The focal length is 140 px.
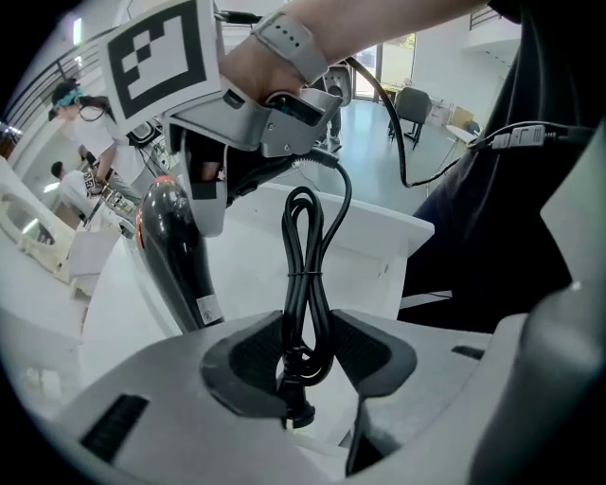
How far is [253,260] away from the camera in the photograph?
275 mm

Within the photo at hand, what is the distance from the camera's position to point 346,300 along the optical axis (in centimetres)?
22.8

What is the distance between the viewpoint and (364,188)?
1422 mm

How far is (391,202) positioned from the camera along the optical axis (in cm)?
132.1

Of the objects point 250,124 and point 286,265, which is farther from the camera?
point 286,265

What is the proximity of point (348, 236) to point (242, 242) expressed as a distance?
0.219 m

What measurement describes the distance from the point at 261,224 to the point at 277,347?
26.3 cm

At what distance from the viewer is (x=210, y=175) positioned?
0.091m

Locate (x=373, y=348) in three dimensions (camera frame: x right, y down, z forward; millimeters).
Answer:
(37, 56, 61)

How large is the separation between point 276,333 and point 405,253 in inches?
7.11

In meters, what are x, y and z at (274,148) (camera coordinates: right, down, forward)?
(-0.023, -0.072, 0.097)

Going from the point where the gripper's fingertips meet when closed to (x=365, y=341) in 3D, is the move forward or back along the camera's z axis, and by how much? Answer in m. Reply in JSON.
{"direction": "back", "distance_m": 0.043}

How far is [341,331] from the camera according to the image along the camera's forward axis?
9.3cm

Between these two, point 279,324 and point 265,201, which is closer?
point 279,324

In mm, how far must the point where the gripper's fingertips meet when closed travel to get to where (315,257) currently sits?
42

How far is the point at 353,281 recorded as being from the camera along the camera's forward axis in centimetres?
24.3

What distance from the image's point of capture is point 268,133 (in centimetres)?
8.6

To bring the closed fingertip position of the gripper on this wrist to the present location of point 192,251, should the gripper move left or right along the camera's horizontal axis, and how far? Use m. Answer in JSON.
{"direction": "left", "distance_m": 0.122}

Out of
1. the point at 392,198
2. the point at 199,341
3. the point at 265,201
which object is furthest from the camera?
the point at 392,198

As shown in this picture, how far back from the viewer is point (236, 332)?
0.214 feet

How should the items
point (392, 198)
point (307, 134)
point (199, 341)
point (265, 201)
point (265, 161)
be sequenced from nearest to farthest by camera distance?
point (199, 341) < point (307, 134) < point (265, 161) < point (265, 201) < point (392, 198)

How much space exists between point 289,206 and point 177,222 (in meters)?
0.118

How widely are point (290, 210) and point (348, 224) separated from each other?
121 mm

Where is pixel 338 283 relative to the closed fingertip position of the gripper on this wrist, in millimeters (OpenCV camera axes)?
(53, 20, 134)

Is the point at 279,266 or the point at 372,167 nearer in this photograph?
the point at 279,266

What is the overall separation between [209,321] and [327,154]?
0.205 metres

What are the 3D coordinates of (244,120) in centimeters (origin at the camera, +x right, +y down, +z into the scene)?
(-3.3, -6.9, 6.3)
